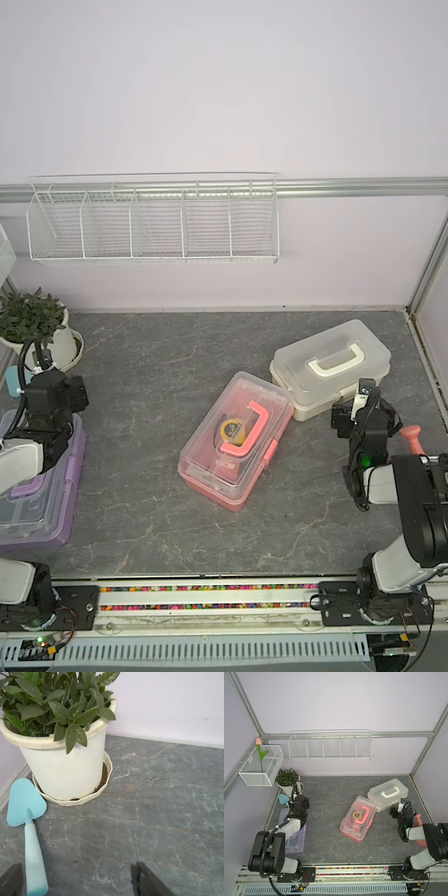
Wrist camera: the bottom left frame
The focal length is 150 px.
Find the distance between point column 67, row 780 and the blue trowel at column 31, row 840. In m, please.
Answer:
0.102 meters
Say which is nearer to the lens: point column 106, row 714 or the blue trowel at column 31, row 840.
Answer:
point column 106, row 714
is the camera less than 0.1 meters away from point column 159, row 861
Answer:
no
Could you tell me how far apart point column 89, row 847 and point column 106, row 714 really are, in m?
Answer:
0.176 meters
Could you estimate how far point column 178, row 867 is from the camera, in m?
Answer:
0.230 meters
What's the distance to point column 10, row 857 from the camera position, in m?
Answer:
0.204 meters
